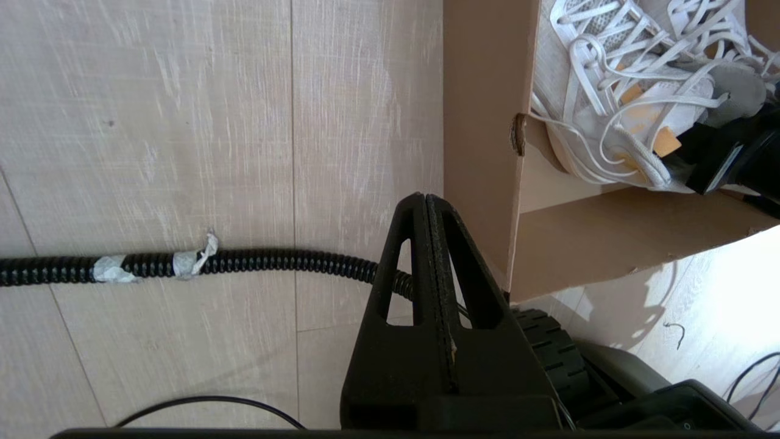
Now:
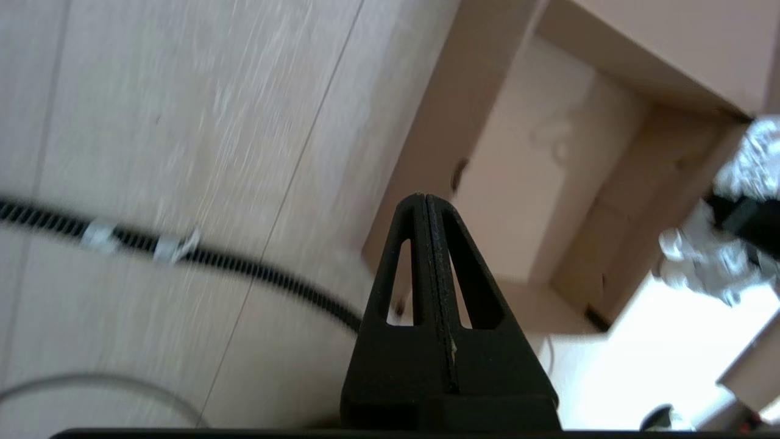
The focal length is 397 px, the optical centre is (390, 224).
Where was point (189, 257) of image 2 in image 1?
[212, 267]
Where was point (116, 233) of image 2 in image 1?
[126, 264]
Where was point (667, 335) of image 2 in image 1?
out of view
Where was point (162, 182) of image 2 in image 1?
[151, 194]
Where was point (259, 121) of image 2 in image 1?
[225, 86]
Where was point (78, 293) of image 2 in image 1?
[126, 330]
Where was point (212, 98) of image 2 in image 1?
[159, 77]
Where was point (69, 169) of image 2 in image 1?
[51, 211]
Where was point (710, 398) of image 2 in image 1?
out of view
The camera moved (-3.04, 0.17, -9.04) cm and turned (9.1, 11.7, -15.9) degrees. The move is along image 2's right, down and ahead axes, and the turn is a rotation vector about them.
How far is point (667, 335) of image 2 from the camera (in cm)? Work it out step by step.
In image 1: out of view, so can't triangulate
Estimated depth: about 81.3 cm
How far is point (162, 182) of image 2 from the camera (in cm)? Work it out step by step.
In image 1: (151, 194)
Lens distortion: small
Without the rotation = (151, 194) rotated by (-9.1, -11.7, 15.9) degrees = (41, 171)
Shift in x = 41 - 162 = -121 px
Pixels from centre = 41 - 390 = -349 px
Depth = (focal length * move right - pixels from centre * move ahead) / shift = (397 * (-3.04) - (-349) * (-9.04)) / (-121) = (-1206.88 - 3154.96) / (-121) = -4361.84 / (-121) = 36.0 cm
